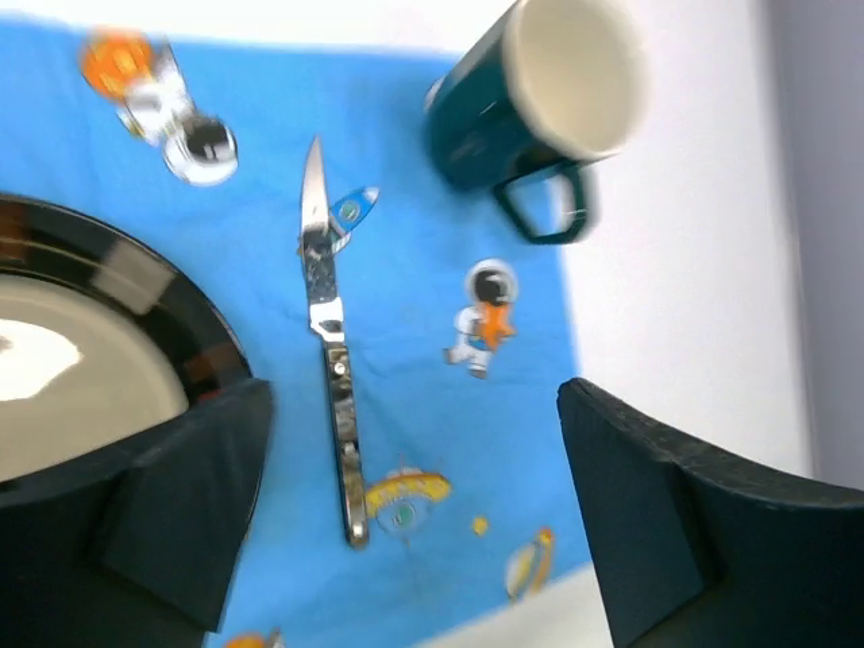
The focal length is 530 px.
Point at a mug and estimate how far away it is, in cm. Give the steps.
Position in the image: (547, 93)
Edge pixels: (470, 50), (613, 153)
Size in pixels = √((613 − 470)² + (153 − 50)²) = 176 px
True size ≈ 8.9 cm
Depth = focal length × true size ÷ size in pixels = 530 × 8.9 ÷ 176 = 26.8 cm
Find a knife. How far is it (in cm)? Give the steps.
Position in the image: (319, 266)
Edge pixels: (306, 158), (355, 547)
Size in pixels = √((355 − 306)² + (547 − 158)²) = 392 px
True size ≈ 22.7 cm
Depth = focal length × true size ÷ size in pixels = 530 × 22.7 ÷ 392 = 30.7 cm
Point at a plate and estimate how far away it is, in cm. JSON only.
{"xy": [115, 343], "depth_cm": 25.0}
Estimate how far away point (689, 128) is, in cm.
46.2
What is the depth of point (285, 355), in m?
0.296
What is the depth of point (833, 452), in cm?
54.4
